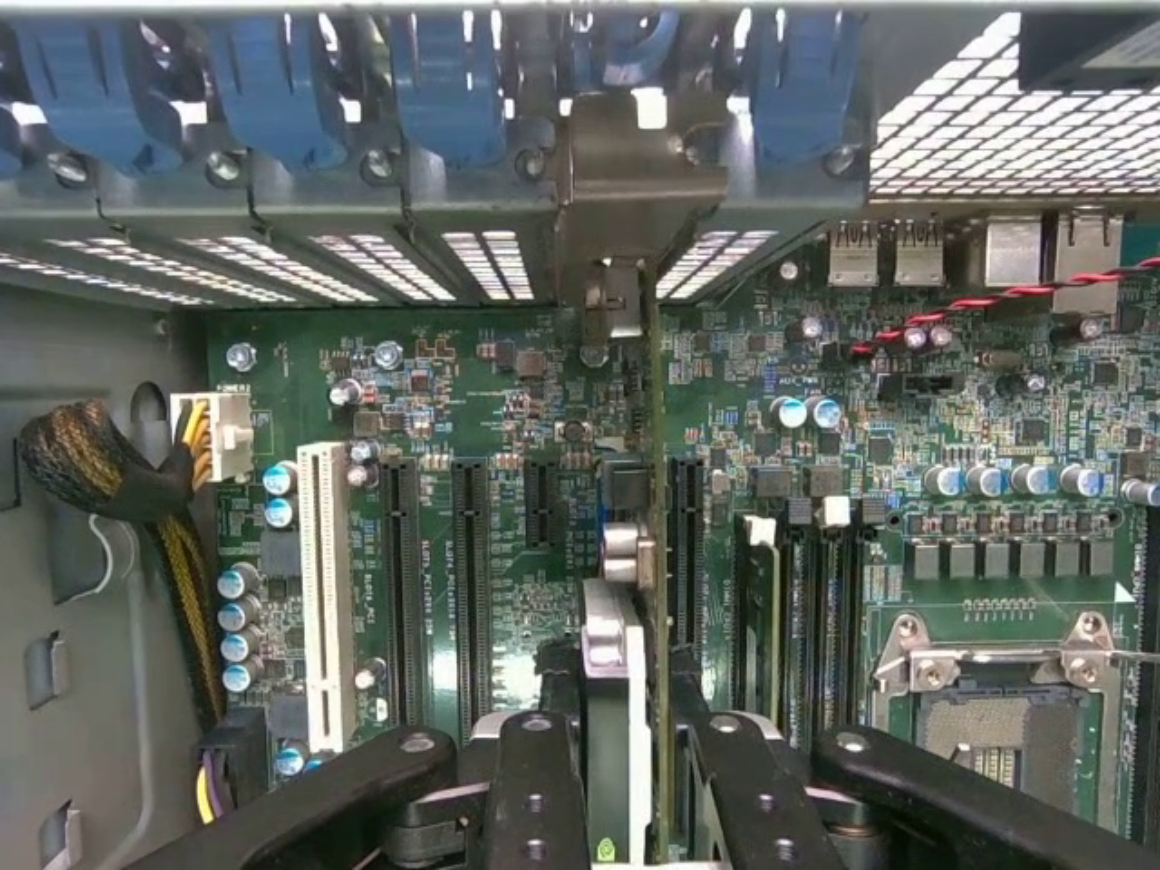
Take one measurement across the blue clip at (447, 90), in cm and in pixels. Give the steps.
Actual size ≈ 1.2 cm
Opposite edges: (397, 96), (498, 85)
Apparent size = √((498 − 397)² + (96 − 85)²) = 102 px
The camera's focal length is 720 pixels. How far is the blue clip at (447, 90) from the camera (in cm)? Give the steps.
Depth = focal length × actual size ÷ apparent size = 720 × 1.2 ÷ 102 = 8.5 cm
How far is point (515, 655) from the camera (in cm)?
21.0
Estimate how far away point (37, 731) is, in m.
0.147
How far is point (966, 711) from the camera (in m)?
0.212
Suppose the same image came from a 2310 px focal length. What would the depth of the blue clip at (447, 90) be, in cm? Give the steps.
Depth = focal length × actual size ÷ apparent size = 2310 × 1.2 ÷ 102 = 27.2 cm
